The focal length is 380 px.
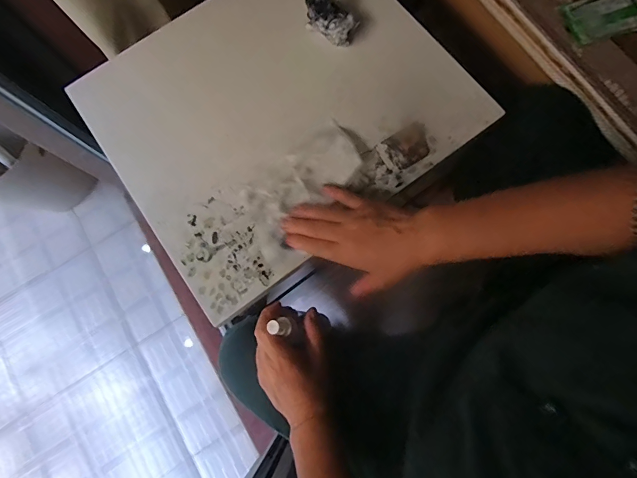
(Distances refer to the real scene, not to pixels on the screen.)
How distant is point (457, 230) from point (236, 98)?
0.323 m

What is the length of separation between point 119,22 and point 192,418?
82.9 centimetres

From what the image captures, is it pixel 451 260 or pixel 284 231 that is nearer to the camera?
pixel 451 260

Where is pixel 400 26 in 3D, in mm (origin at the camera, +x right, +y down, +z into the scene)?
(111, -287, 497)

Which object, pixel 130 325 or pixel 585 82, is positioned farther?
pixel 130 325

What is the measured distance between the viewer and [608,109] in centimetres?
47.6

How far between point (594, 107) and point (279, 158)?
42.6cm

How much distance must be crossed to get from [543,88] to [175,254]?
565 millimetres

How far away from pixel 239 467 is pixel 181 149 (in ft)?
2.472

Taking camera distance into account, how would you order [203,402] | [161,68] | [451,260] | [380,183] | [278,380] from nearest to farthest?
[451,260] < [278,380] < [380,183] < [161,68] < [203,402]

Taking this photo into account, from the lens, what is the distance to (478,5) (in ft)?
1.855

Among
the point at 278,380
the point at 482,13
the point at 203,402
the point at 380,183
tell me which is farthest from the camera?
the point at 203,402

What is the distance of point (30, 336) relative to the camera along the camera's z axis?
1076mm

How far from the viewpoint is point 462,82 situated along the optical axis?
47.7 cm

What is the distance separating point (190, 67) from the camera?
50.1 cm

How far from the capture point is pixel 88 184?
1040 millimetres

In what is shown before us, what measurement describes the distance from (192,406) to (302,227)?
0.700m

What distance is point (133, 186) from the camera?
0.483 m

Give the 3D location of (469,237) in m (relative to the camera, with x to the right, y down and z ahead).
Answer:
(0.139, -0.002, 0.346)

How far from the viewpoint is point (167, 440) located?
3.205 ft

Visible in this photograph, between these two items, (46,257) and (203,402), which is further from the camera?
(46,257)

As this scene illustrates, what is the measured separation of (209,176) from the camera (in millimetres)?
477

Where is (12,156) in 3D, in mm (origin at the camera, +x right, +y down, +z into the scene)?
(-706, -191, 895)
